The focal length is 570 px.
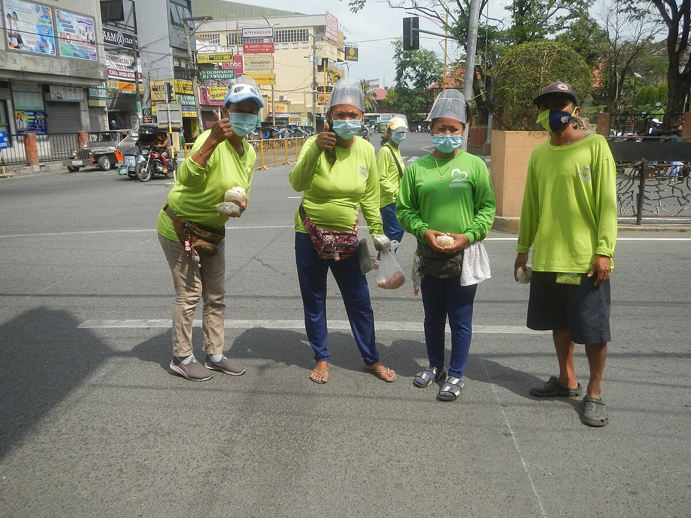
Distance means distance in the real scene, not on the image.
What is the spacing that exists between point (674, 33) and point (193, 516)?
24323mm

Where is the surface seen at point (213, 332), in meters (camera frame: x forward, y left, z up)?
(4.20, 0.97, -0.54)

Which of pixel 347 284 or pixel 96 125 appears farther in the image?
pixel 96 125

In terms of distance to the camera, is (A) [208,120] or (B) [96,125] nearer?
(B) [96,125]

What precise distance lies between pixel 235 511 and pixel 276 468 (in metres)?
0.39

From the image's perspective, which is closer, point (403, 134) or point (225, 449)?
point (225, 449)

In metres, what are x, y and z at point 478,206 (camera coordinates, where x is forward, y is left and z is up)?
(3.71, -0.86, 0.34)

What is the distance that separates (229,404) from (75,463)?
98 centimetres

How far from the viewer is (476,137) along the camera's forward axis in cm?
3158

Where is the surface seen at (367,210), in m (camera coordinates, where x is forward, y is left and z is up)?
(4.05, -0.15, 0.34)

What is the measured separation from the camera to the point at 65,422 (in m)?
3.50

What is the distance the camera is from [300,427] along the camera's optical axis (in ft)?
11.3

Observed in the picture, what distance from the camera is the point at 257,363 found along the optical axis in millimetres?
4418

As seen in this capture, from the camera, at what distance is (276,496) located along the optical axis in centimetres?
277

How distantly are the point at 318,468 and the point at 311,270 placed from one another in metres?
1.40

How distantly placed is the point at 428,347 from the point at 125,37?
42.0m

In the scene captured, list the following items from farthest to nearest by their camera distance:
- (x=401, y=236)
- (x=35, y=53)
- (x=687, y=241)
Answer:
(x=35, y=53) → (x=687, y=241) → (x=401, y=236)

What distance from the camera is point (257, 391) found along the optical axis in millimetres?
3928

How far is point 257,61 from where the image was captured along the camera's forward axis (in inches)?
1802

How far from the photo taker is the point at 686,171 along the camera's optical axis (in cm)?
1159

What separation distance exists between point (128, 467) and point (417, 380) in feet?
6.36

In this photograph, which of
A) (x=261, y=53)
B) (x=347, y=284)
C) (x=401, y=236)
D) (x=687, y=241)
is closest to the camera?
(x=347, y=284)

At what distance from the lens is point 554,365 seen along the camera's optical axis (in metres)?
4.32
